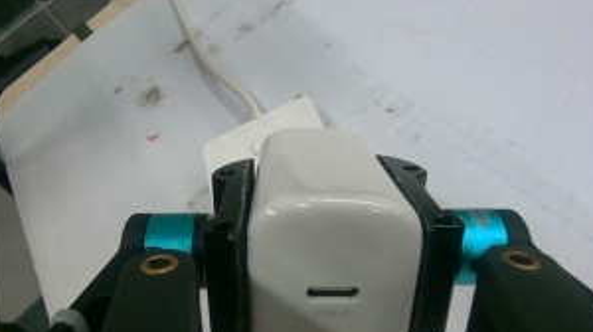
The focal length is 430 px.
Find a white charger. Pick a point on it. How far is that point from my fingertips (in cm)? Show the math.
Where the fingertips would meet: pixel (314, 242), depth ≈ 11.2 cm
White charger: pixel (335, 222), depth ≈ 7.7 cm
Forward = object depth - fingertip depth = 7.7 - 11.2 = -3.5 cm
Right of the fingertips ≈ 0.1 cm
Down from the fingertips ≈ -0.6 cm
Total distance = √(forward² + right² + down²) = √((-3.5)² + 0.1² + (-0.6)²) = 3.6 cm
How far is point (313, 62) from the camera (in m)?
0.353
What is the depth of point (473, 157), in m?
0.263
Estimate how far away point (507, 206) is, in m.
0.241
